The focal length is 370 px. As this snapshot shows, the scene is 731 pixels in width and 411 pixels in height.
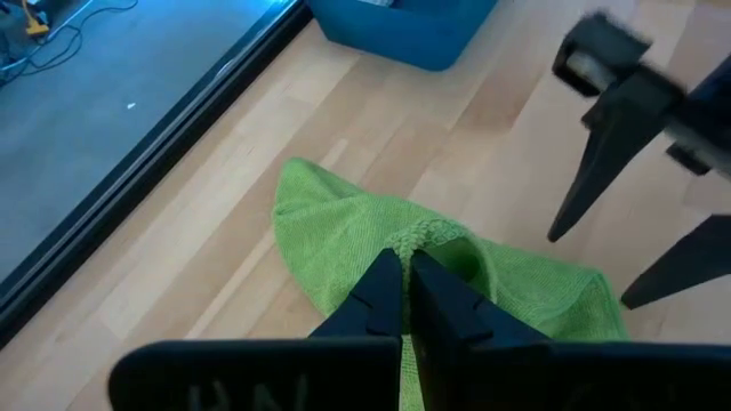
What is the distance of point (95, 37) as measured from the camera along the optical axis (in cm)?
227.6

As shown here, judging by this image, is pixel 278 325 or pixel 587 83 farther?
pixel 278 325

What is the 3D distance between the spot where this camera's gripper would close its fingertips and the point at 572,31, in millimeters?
155

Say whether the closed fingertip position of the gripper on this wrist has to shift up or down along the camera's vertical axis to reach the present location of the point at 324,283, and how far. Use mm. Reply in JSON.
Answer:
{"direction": "down", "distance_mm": 35}

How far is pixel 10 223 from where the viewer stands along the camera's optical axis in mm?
1611

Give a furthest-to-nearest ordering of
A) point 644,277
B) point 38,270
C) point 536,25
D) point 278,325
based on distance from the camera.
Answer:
1. point 536,25
2. point 38,270
3. point 278,325
4. point 644,277

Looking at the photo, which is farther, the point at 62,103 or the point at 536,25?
the point at 62,103

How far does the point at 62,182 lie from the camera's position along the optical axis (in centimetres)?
169.0

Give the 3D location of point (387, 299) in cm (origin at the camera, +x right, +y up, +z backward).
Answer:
(0.4, -1.8, -7.4)

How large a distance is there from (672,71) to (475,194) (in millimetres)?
221

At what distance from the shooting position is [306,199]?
1.021ft

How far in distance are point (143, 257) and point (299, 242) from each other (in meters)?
0.164

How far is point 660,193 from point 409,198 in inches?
7.69

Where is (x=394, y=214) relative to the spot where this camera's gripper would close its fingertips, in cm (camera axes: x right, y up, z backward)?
(0.7, 1.6, -13.1)

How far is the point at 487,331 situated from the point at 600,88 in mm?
200

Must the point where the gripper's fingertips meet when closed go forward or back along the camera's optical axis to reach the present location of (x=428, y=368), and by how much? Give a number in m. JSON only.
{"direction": "back", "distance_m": 0.034}

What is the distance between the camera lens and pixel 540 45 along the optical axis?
38.0 centimetres

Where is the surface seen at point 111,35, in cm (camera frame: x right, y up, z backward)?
(-158.7, 106.9, -225.3)

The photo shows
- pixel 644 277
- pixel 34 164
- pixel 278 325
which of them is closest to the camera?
pixel 644 277

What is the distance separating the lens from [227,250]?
1.082ft

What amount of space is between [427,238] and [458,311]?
57 millimetres

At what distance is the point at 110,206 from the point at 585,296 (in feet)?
1.378

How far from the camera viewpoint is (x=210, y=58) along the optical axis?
196.2 centimetres

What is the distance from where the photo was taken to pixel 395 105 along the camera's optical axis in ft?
1.236

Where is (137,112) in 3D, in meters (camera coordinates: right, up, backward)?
(-1.166, 0.488, -1.847)

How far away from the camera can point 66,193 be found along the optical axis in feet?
5.420
